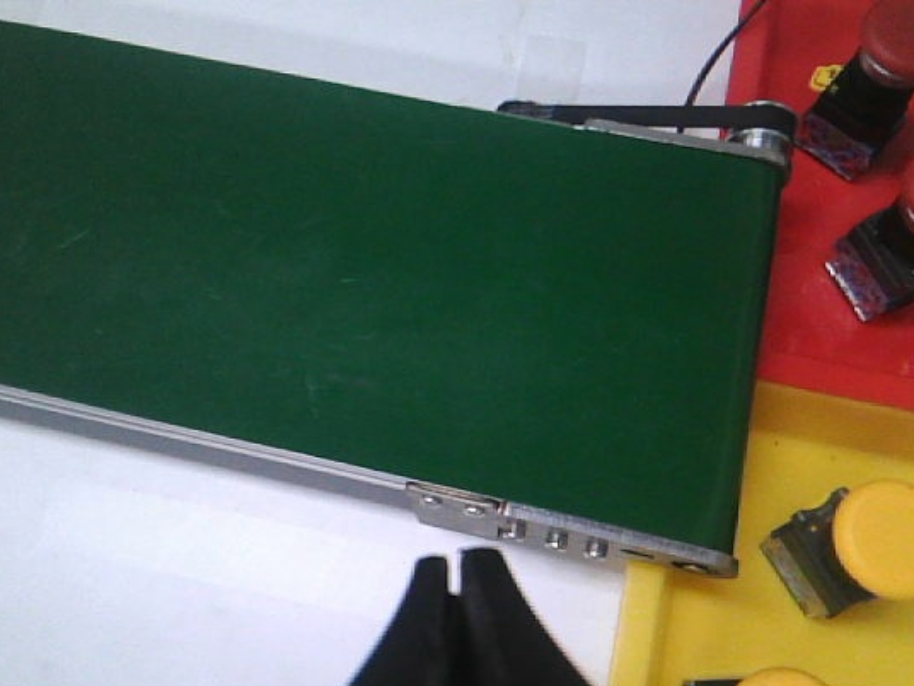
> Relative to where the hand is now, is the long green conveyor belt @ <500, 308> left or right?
Right.
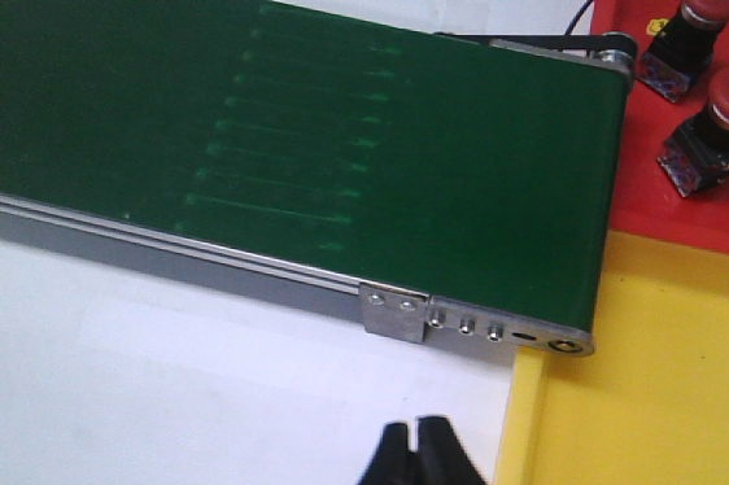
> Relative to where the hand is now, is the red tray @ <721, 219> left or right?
Right.
